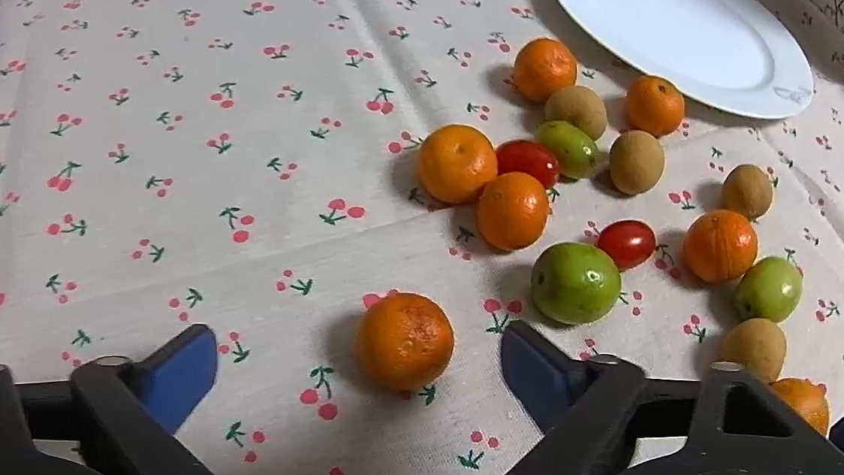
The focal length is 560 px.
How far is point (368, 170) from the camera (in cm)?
23.8
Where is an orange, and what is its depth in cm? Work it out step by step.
Position in the image: (404, 340)
Endpoints: (389, 388), (420, 295)
Size in the image = sqrt((420 - 389)^2 + (388 - 295)^2) = 98 px
Physical size ≈ 3.1 cm
Distance from the camera = focal length * physical size / size in the image = 560 * 3.1 / 98 = 17.7 cm
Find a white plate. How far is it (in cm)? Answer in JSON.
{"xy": [650, 4], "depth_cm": 33.6}
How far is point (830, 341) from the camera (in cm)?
18.1
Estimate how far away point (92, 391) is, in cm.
8.6
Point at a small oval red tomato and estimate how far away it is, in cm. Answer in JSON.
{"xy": [629, 242], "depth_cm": 20.0}
